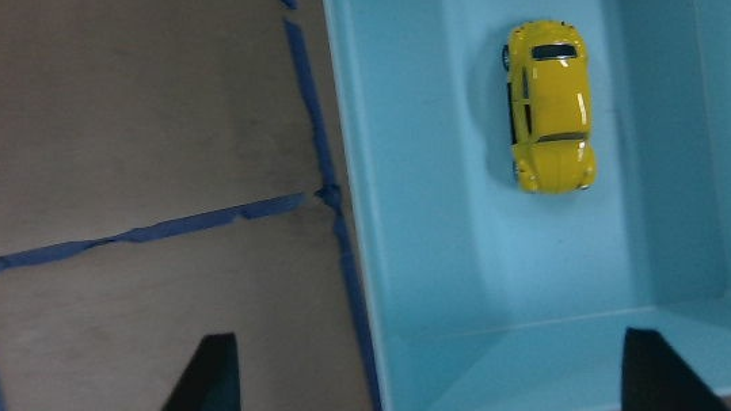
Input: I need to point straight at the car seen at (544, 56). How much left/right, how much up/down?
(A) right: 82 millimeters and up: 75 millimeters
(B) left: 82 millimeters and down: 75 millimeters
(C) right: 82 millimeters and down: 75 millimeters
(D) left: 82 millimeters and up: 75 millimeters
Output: A
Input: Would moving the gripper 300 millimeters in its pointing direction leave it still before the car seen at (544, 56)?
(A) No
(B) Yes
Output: A
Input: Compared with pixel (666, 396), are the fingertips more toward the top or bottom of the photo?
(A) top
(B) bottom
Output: A
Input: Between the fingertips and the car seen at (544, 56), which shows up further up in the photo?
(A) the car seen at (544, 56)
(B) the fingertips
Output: A
